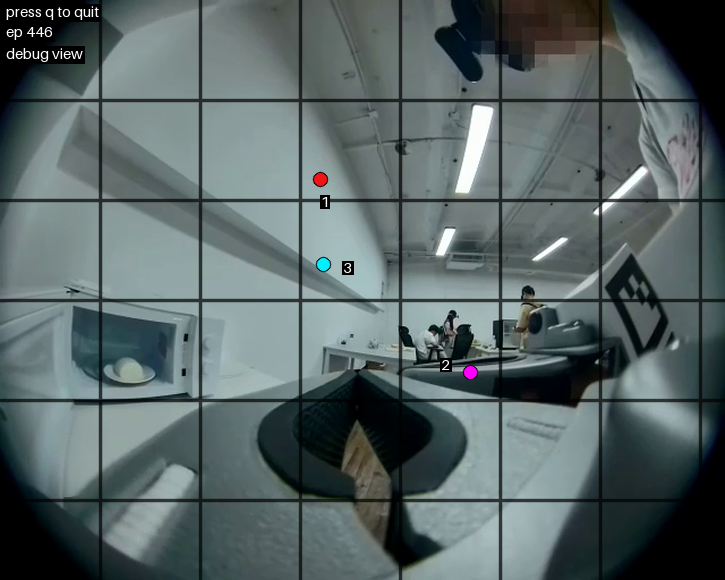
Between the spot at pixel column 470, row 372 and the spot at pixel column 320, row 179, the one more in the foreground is the spot at pixel column 470, row 372.
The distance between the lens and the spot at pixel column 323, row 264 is 1.50 m.
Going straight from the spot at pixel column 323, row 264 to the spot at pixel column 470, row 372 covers 1.49 m.
